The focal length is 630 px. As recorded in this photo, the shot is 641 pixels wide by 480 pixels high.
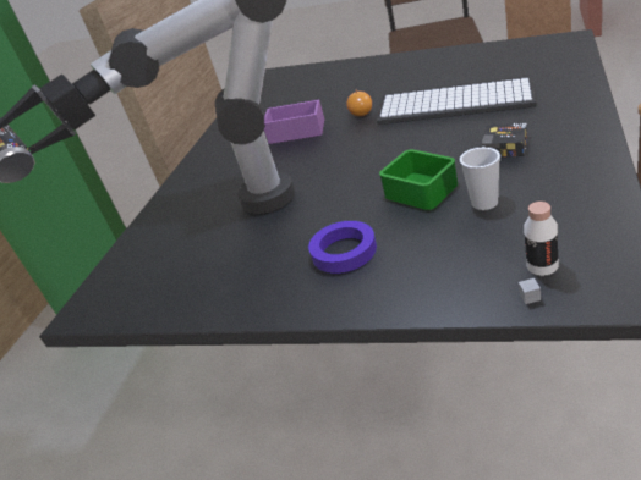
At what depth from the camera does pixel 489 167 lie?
1.012 meters

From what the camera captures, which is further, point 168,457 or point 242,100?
point 168,457

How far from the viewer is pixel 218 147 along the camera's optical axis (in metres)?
1.535

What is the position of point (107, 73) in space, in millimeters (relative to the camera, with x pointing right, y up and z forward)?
(-370, 292, 1133)

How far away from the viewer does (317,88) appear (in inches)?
66.75

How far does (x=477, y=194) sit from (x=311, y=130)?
20.71 inches

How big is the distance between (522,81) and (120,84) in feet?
2.836

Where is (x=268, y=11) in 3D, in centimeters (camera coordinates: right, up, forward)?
(-8.4, 37.7, 103.6)

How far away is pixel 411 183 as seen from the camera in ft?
3.608

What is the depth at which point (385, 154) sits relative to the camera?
1.312 m

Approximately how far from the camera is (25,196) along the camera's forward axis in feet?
7.002

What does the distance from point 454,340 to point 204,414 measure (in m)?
1.344

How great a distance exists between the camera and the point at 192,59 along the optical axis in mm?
2277

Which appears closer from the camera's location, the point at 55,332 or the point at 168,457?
the point at 55,332

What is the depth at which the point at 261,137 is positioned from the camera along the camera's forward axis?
3.873 ft

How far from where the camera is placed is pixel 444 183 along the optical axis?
1116 millimetres

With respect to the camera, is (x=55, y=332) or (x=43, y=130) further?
(x=43, y=130)

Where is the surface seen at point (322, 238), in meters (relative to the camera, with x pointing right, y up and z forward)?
(0.004, 0.003, 1.080)

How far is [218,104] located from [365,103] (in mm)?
424

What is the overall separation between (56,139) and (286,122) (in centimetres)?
48.5

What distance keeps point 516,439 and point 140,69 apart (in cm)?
130.8
